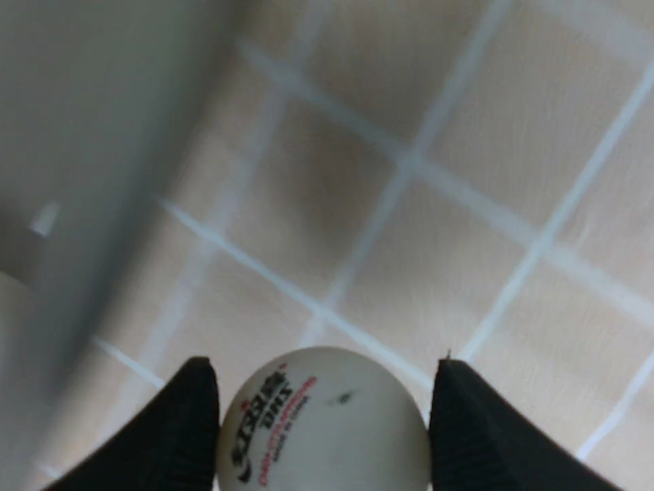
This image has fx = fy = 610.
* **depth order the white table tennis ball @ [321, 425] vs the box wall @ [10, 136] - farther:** box wall
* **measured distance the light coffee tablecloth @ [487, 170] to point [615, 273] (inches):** 1.6
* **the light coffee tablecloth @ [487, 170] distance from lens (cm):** 16.1
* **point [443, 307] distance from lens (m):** 0.169
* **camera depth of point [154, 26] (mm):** 171
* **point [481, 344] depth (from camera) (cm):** 16.9
